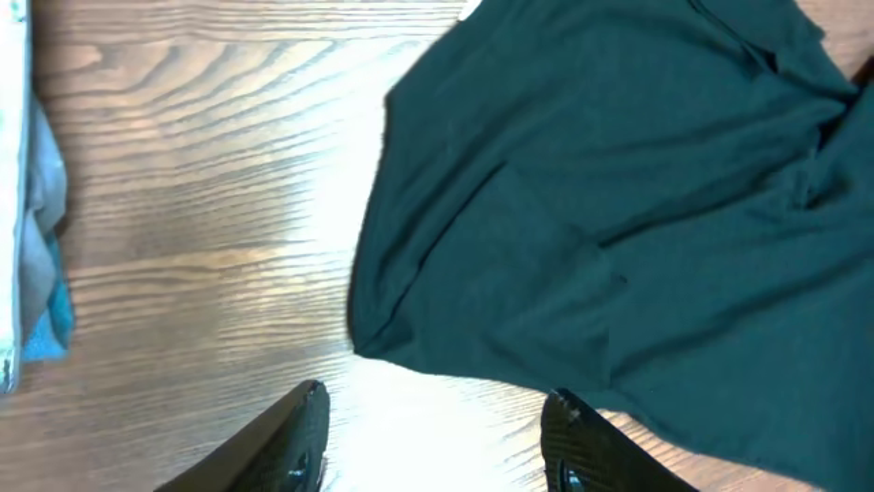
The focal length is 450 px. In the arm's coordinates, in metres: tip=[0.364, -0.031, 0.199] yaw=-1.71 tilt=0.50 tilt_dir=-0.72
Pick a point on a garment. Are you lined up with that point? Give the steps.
Garment: at (616, 205)
Going straight down, the gripper lands at: (346, 283)
Gap right in the image: about 0.211 m
Gap up in the image: about 0.058 m
Image right, in the arm's axes = (cos(yaw), sin(yaw)) = (cos(-1.71), sin(-1.71)) = (-0.139, -0.990)
Image up, in the arm's axes = (-sin(yaw), cos(yaw)) = (0.990, -0.139)
Move = gap right * image right + gap up * image up = 0.211 * (-0.139, -0.990) + 0.058 * (0.990, -0.139) = (0.028, -0.217) m
Target = tip + move = (0.364, -0.031) + (0.028, -0.217) = (0.392, -0.248) m
Length of the move = sqrt(0.028^2 + (-0.217)^2) = 0.219 m
Lined up (within 0.02 m)? 0.219 >= 0.02, so no
